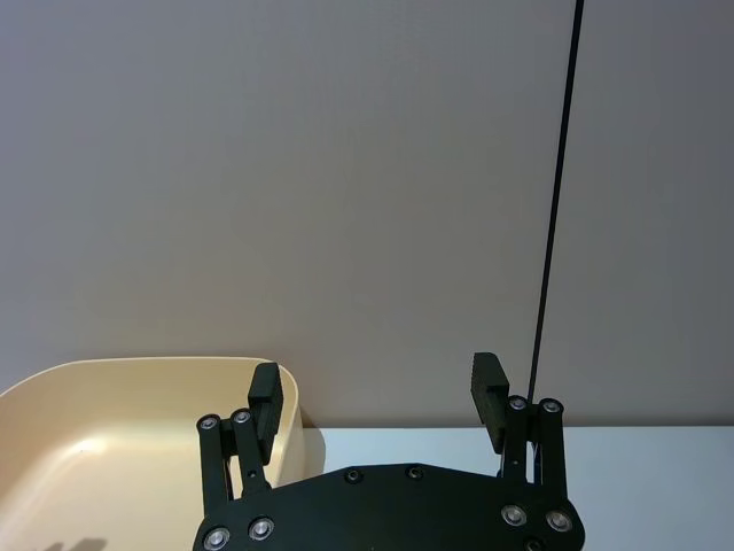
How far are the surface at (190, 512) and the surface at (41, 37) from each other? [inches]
Around 13.7 inches, point to point.
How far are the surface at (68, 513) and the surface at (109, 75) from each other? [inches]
Around 13.1 inches, point to point.
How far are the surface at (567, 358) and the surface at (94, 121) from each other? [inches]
Around 15.6 inches, point to point.
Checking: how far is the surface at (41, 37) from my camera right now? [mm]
Approximately 278 millimetres.
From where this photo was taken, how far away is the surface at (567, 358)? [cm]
I'd estimate 37.3 centimetres.
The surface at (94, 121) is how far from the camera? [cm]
Approximately 30.0 centimetres.
